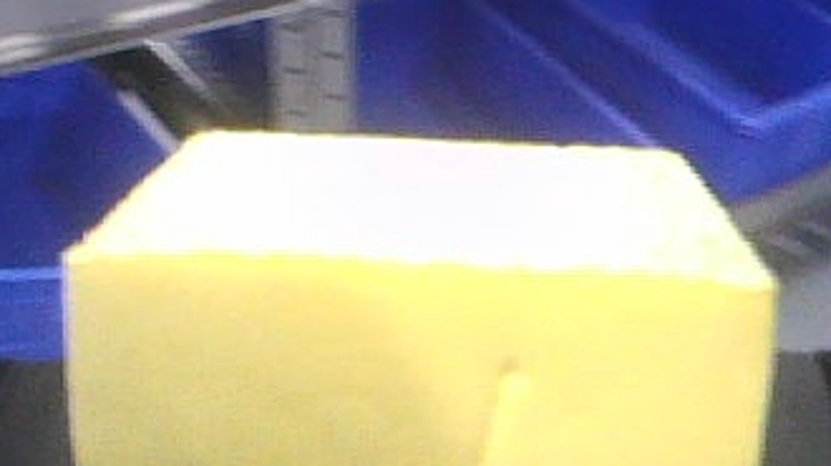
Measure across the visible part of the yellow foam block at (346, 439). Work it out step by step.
Physical span: about 5.1 cm
Edge pixels: (71, 439), (764, 439)
Span in the image = 764 - 71 = 693 px
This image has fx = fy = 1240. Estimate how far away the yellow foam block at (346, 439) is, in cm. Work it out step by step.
Depth = focal length * physical span / span in the image = 1240 * 5.1 / 693 = 9.1 cm
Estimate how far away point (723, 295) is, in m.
0.089
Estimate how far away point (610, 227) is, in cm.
9.5
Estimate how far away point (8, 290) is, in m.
1.061
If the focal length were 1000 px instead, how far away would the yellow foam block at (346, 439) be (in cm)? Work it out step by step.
Depth = focal length * physical span / span in the image = 1000 * 5.1 / 693 = 7.4 cm
